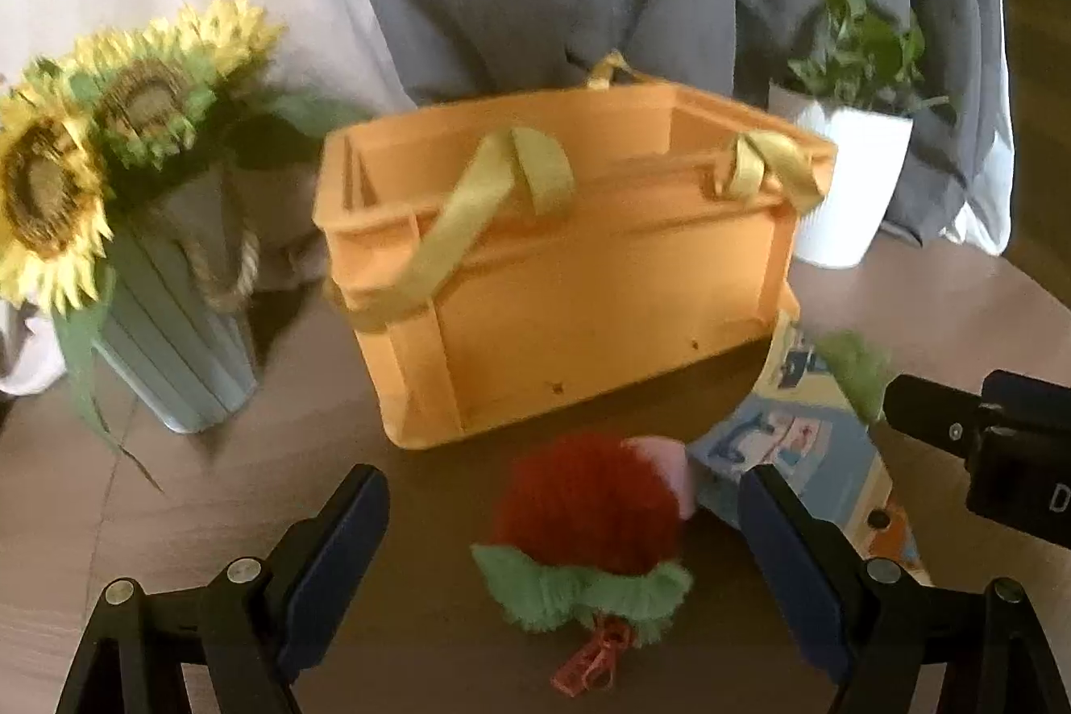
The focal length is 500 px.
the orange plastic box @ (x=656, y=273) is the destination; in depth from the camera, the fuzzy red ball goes farther
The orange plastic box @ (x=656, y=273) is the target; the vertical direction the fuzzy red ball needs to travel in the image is up.
